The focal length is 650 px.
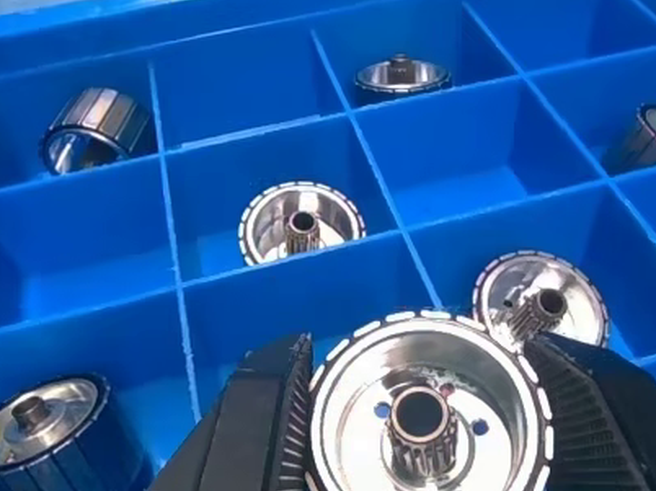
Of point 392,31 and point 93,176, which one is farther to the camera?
point 392,31

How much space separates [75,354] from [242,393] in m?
0.091

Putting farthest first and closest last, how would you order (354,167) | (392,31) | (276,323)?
1. (392,31)
2. (354,167)
3. (276,323)

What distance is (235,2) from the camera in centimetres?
21.0

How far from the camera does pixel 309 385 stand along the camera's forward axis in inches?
3.76

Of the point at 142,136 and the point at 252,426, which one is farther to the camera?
the point at 142,136

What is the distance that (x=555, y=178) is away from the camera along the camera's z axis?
0.193m

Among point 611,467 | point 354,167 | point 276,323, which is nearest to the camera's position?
point 611,467

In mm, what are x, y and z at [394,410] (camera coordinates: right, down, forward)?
(9, 22, 84)

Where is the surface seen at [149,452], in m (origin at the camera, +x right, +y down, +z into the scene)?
(-0.045, 0.052, 0.160)

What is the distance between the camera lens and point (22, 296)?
0.193m

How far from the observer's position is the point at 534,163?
0.669ft

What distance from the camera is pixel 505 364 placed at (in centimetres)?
8.9

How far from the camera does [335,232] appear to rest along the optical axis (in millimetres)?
175

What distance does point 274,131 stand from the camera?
188 millimetres

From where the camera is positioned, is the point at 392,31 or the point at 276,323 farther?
the point at 392,31

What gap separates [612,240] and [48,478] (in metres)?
0.147

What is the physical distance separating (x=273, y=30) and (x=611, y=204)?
0.122 meters

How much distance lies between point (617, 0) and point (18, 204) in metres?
0.210

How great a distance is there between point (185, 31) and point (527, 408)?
0.563 feet

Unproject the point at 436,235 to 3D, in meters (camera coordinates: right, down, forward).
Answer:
(0.028, -0.002, 0.163)

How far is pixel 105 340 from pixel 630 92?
17.8cm

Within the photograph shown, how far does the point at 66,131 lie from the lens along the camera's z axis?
199mm
